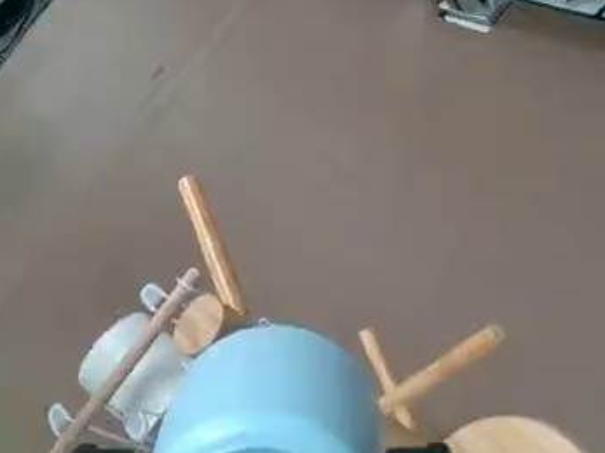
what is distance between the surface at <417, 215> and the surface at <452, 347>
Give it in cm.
15.1 cm

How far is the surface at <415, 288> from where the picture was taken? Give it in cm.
63.2 cm

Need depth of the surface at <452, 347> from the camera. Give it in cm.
57.9 cm

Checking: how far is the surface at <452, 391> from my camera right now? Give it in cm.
55.8 cm

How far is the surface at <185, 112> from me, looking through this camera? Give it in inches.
41.1 in

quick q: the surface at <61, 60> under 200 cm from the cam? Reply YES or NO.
YES

